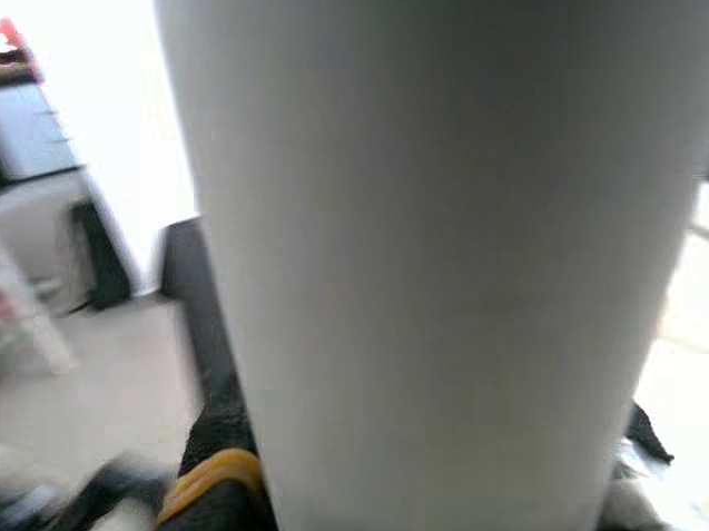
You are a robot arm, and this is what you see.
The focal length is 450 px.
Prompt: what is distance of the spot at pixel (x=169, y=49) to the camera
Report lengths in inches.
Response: 1.9

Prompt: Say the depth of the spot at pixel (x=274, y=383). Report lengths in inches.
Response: 2.4

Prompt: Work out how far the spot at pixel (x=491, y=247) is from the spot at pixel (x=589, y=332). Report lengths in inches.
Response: 0.7

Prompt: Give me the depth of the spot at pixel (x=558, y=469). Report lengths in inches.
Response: 2.4

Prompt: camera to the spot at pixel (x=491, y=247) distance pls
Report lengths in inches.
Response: 1.8

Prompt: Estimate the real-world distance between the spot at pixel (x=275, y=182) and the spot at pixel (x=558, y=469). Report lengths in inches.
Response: 2.1

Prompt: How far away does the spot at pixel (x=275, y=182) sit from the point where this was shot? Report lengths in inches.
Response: 1.8

